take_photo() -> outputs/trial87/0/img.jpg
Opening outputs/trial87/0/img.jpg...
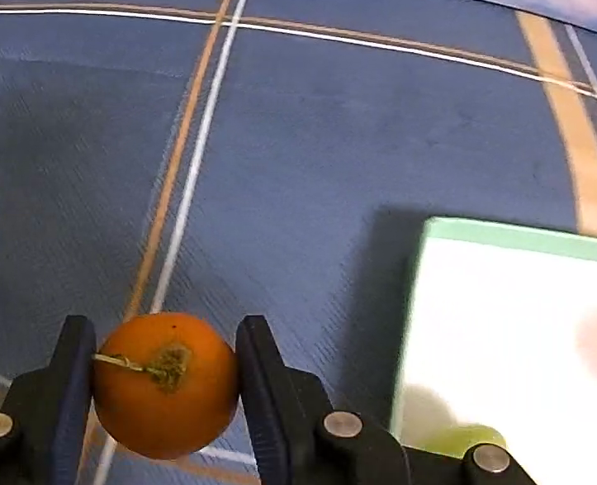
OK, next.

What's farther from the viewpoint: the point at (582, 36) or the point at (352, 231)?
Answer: the point at (582, 36)
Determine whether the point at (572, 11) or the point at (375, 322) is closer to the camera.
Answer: the point at (375, 322)
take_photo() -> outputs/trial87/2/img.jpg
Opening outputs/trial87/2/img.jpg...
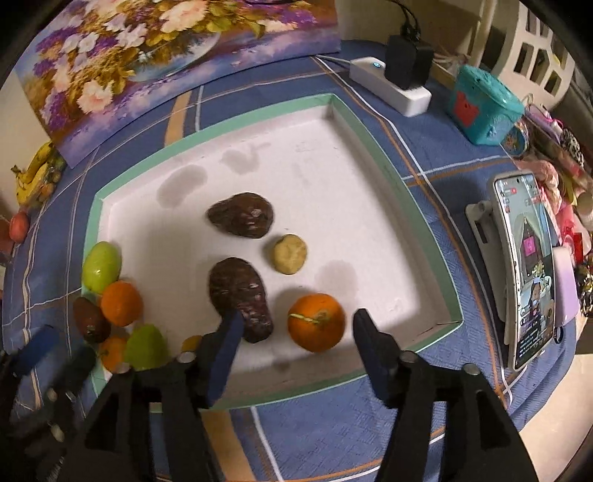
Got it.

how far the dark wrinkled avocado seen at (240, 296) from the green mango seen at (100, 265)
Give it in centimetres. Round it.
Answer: 14 centimeters
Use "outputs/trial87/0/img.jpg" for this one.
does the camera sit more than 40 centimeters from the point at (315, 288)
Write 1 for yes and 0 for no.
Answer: 0
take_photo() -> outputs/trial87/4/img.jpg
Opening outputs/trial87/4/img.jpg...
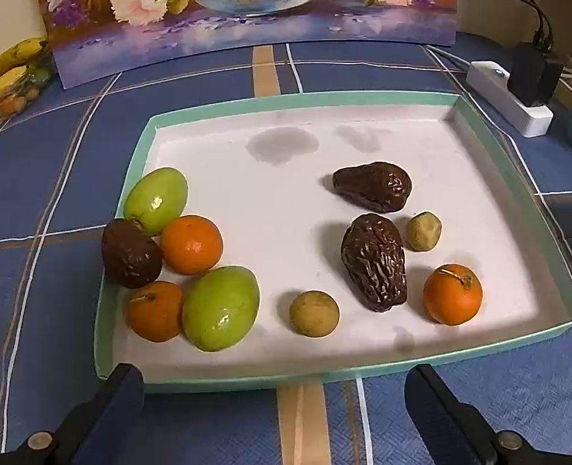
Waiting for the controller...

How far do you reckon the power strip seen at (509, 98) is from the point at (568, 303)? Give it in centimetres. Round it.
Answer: 25 centimeters
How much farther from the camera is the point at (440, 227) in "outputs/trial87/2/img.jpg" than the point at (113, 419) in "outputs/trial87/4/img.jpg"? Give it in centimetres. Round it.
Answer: 9 centimeters
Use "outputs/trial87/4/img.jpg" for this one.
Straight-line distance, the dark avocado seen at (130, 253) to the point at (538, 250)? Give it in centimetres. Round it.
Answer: 27 centimeters
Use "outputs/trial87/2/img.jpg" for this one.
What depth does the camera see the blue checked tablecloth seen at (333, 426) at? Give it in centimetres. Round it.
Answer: 12 centimeters
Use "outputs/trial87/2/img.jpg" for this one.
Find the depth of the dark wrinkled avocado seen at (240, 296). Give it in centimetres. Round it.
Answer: 13 centimeters
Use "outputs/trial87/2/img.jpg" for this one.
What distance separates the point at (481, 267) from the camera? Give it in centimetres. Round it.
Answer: 15 centimeters
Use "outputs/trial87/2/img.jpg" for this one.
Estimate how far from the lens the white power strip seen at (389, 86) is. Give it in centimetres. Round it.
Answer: 20 centimeters
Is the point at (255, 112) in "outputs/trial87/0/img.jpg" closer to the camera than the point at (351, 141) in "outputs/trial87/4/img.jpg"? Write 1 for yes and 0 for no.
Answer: 1
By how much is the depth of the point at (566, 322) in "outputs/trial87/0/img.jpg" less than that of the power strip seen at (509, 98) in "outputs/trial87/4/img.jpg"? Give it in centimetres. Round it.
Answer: 11 centimeters
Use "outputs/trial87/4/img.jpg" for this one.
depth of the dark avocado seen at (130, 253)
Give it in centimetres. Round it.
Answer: 18 centimeters
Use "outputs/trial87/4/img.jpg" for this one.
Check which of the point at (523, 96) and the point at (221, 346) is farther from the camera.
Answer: the point at (523, 96)
